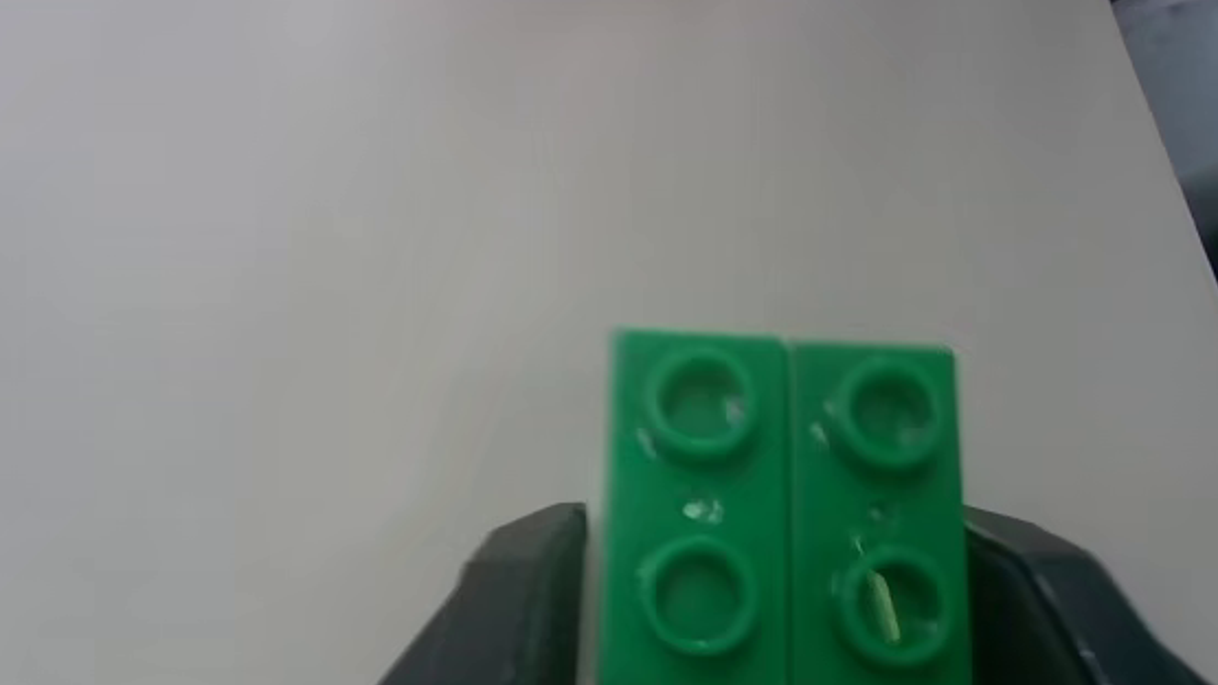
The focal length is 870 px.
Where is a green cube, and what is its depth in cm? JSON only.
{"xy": [696, 464], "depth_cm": 8.2}
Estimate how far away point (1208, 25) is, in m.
0.278
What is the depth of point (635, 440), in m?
0.083
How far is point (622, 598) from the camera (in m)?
0.080
